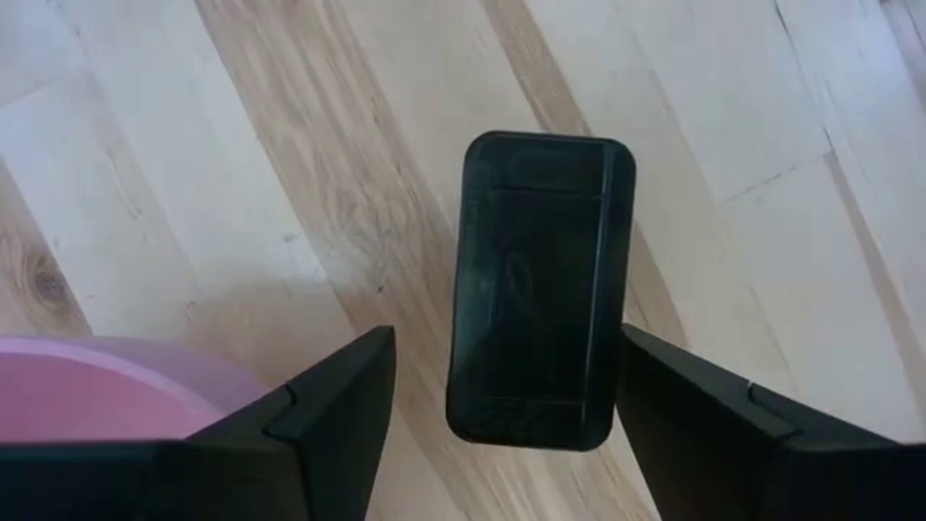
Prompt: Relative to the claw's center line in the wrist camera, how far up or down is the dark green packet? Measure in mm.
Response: Up 23 millimeters

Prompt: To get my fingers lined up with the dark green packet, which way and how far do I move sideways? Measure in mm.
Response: Right 3 millimeters

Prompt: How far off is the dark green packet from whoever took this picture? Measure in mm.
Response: About 83 millimeters

